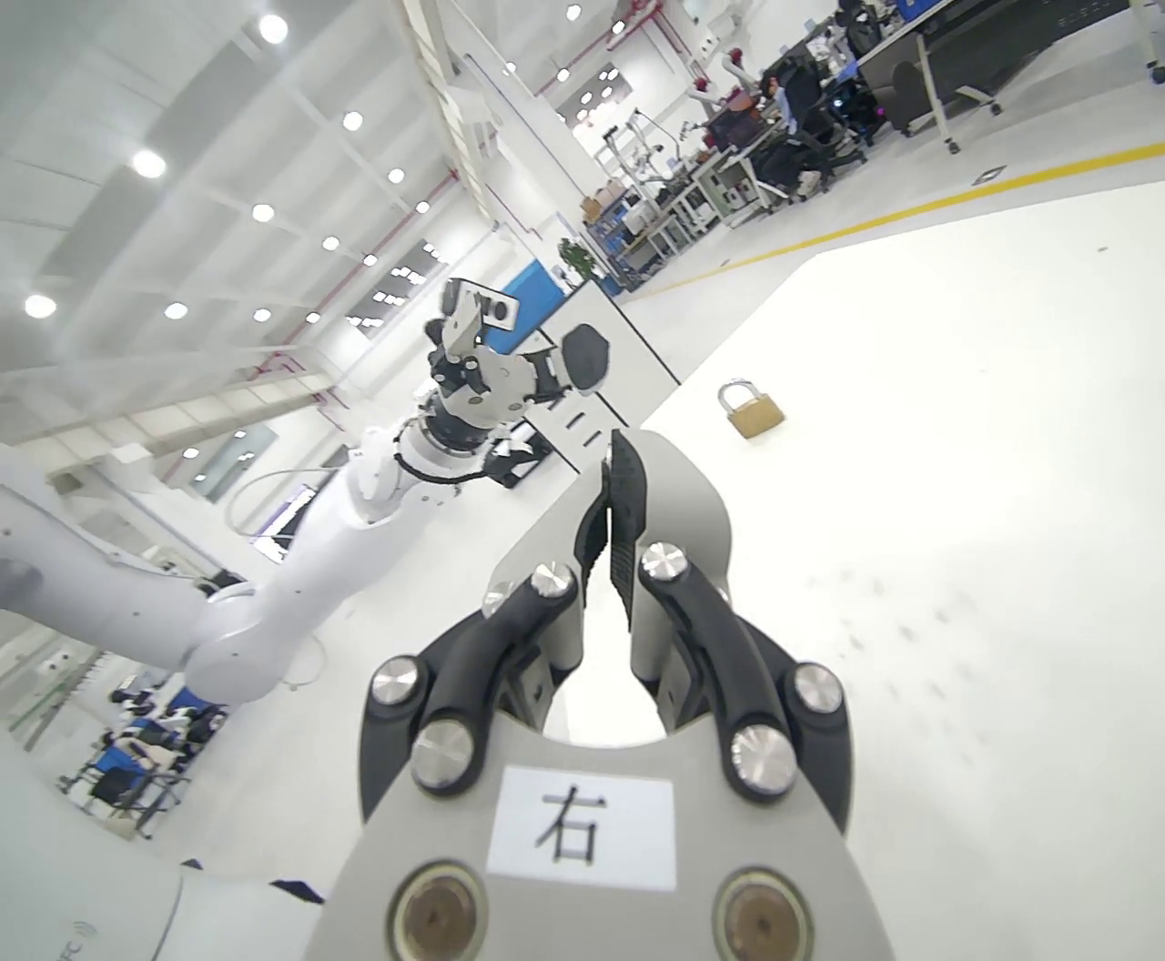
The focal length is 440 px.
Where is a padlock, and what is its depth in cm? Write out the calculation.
Position in the image: (758, 415)
Endpoints: (730, 421), (764, 394)
Size in pixels = √((764 - 730)² + (421 - 394)²) = 43 px
Physical size ≈ 3.9 cm
Depth = focal length · physical size / size in pixels = 440 · 3.9 / 43 = 39.9 cm
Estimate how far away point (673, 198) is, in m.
5.533
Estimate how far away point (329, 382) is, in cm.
584.5
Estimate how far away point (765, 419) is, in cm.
41.1
